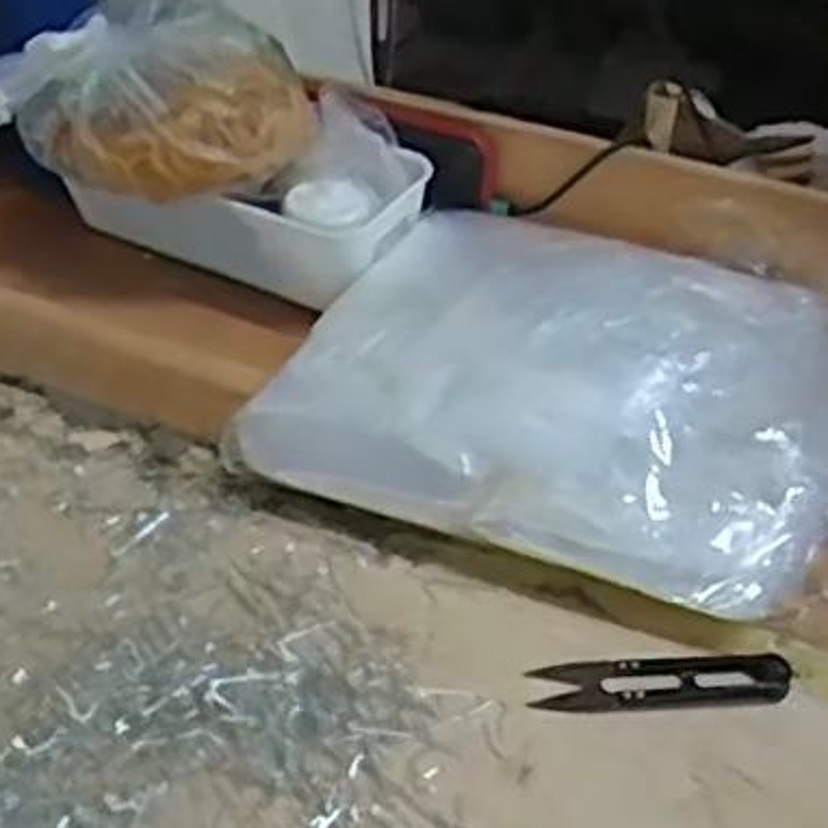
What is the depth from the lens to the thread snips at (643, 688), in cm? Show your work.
Edge pixels: (528, 703), (790, 688)
True size parallel to the image plane ≈ 10.6 cm
Size in pixels = √((790 − 528)² + (703 − 688)²) = 262 px
Focal length ≈ 1240 px
Distance from the camera = focal length × true size / size in pixels = 1240 × 10.6 / 262 = 50.2 cm
